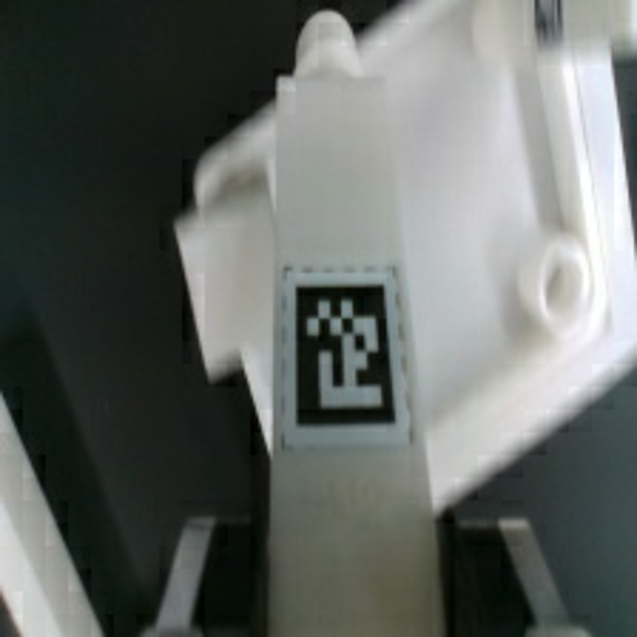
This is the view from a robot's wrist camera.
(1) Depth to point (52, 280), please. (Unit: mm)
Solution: Roughly 271 mm
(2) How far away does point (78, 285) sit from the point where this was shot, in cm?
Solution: Roughly 27.4 cm
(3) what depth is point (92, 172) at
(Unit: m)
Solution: Roughly 0.265 m
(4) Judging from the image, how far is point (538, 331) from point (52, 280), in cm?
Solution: Roughly 30.6 cm
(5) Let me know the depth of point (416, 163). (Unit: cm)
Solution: Roughly 28.4 cm
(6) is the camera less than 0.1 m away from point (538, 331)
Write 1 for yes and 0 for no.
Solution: 0
